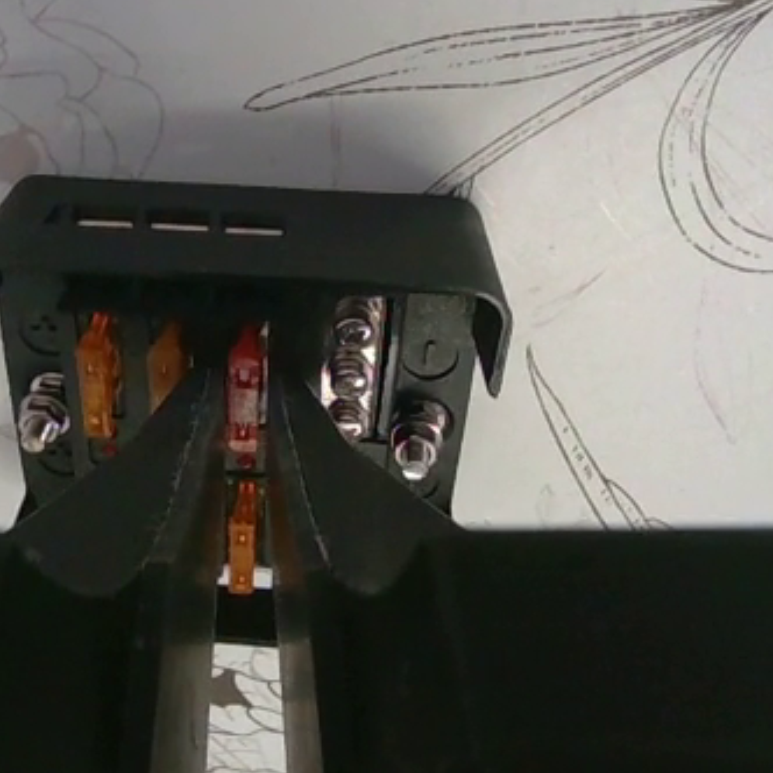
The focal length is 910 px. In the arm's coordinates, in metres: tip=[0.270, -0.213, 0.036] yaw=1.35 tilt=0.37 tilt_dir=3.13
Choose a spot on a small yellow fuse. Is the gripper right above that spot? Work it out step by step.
Small yellow fuse: at (98, 362)
Where the gripper would land: (214, 387)
Error right in the picture ~ -0.018 m
Error up in the picture ~ 0.004 m
Picture right, in the arm's axes = (cos(yaw), sin(yaw)) = (cos(1.35), sin(1.35)) = (0.219, 0.976)
Picture up, in the arm's axes = (-sin(yaw), cos(yaw)) = (-0.976, 0.219)
Move = error right * picture right + error up * picture up = -0.018 * (0.219, 0.976) + 0.004 * (-0.976, 0.219) = (-0.008, -0.017) m
New position = tip + move = (0.270, -0.213) + (-0.008, -0.017) = (0.262, -0.230) m
Distance to move = sqrt((-0.008)**2 + (-0.017)**2) = 0.019 m
Lined up (within 0.02 m)? 0.019 < 0.02, so yes
